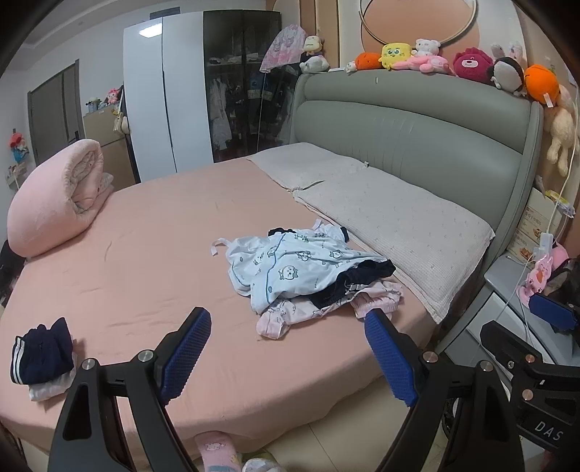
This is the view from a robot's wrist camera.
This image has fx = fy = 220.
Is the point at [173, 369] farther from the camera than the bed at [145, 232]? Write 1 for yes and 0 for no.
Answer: 0
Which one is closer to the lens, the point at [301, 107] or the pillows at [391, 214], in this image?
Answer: pillows at [391, 214]
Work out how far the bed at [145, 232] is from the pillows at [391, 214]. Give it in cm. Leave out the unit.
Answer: 85.9
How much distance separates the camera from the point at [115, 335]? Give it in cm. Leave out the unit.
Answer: 36.2
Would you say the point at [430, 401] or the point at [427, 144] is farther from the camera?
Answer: point at [427, 144]
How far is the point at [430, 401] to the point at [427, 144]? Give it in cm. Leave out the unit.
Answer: 89.7
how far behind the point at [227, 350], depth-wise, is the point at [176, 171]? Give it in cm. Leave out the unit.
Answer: 156.6
